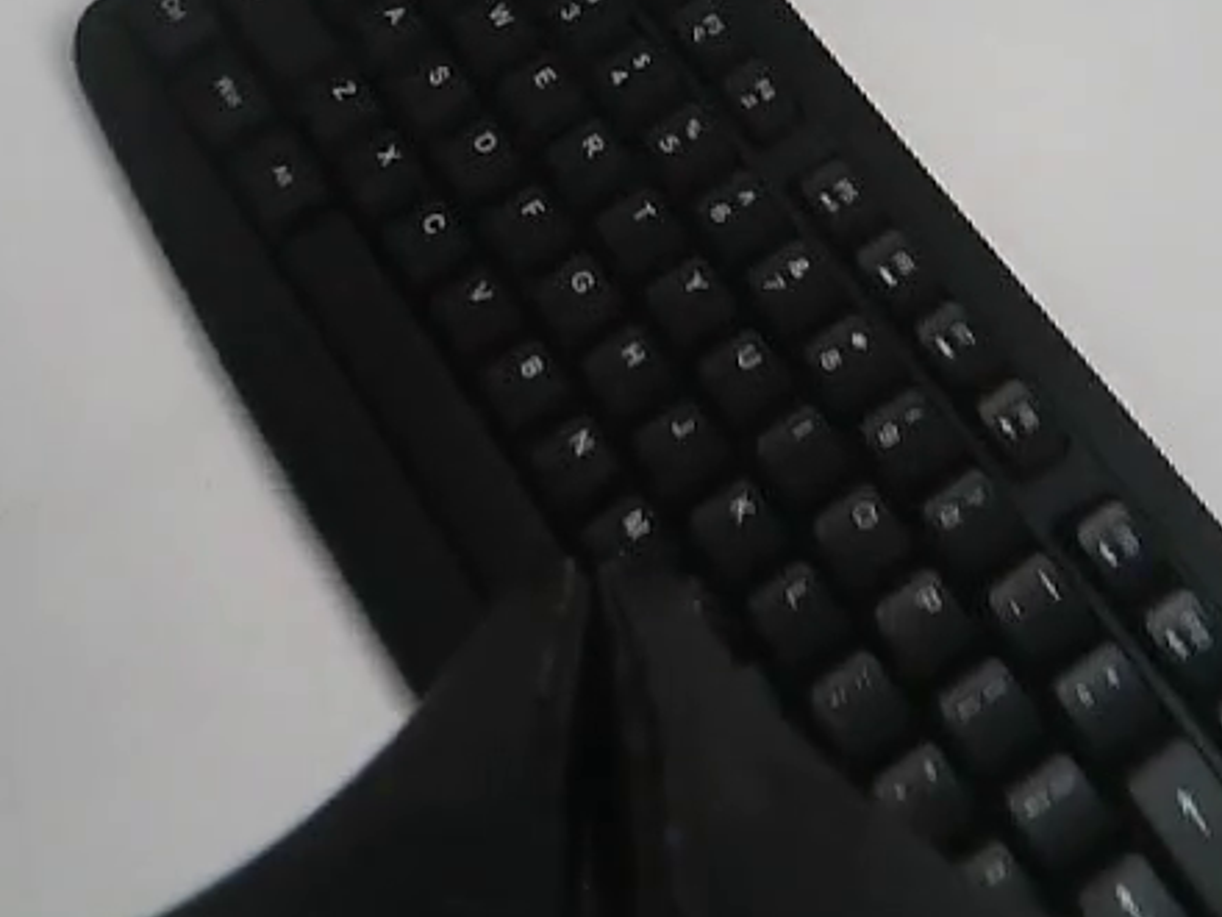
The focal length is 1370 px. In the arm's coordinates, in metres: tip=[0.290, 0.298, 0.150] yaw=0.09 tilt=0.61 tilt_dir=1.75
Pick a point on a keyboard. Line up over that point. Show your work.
Keyboard: at (554, 248)
Where the gripper would land: (613, 713)
Gap right in the picture ≈ -0.013 m
Gap up in the picture ≈ 0.095 m
Picture right, in the arm's axes = (cos(yaw), sin(yaw)) = (cos(0.09), sin(0.09)) = (0.996, 0.090)
Picture up, in the arm's axes = (-sin(yaw), cos(yaw)) = (-0.090, 0.996)
Move = gap right × picture right + gap up × picture up = -0.013 × (0.996, 0.090) + 0.095 × (-0.090, 0.996) = (-0.021, 0.093) m
New position = tip + move = (0.290, 0.298) + (-0.021, 0.093) = (0.269, 0.391) m
Distance to move = √((-0.021)² + 0.093²) = 0.095 m
Lined up to begin with (within 0.02 m)? 0.095 ≥ 0.02, so no
